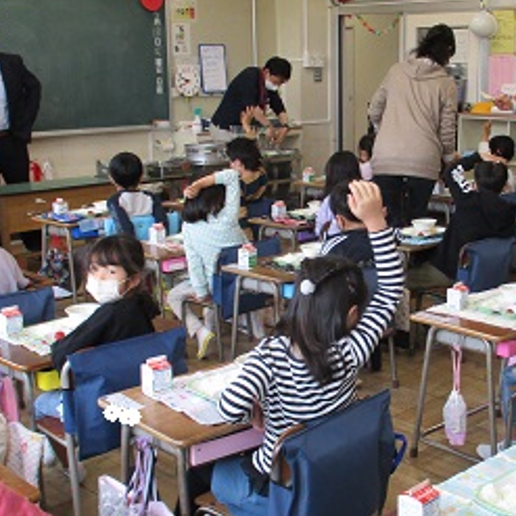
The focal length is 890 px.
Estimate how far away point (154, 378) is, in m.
2.86
